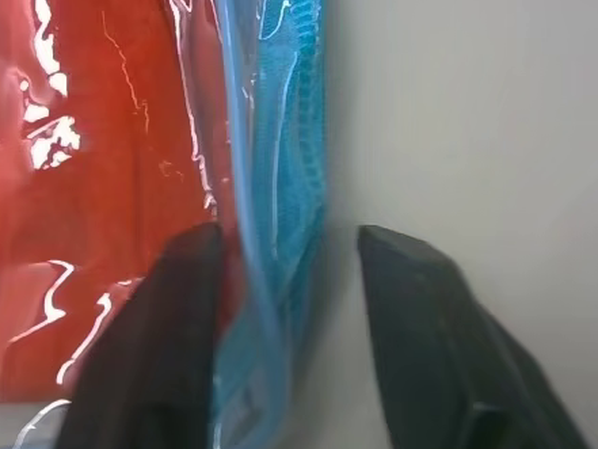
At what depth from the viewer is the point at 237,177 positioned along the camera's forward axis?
9.1 cm

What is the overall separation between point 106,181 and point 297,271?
0.05 metres

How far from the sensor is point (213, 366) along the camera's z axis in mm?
70

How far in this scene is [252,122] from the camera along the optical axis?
0.312ft

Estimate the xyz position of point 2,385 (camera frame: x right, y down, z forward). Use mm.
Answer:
(-64, 35, 110)

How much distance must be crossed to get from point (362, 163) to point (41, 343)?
7.8 centimetres

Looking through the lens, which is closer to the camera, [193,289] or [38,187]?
[193,289]

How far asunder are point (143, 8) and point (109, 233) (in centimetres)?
4.9

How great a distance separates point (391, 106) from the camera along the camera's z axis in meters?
0.11

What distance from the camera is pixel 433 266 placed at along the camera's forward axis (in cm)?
7.7

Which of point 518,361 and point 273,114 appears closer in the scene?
point 518,361

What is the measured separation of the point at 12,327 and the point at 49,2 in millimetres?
72

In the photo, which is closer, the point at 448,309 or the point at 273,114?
the point at 448,309

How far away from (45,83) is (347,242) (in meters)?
0.07

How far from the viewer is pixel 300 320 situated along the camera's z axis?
9.7 centimetres

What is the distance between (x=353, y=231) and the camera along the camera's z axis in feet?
0.36

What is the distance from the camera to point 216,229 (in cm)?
8.0

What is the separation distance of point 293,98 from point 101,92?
0.142 feet

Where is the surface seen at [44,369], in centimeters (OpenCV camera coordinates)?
(-5.3, 3.0, 10.8)

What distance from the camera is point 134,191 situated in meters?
0.11

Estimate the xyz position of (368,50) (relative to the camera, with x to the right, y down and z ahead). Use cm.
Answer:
(1.5, -3.8, 11.7)
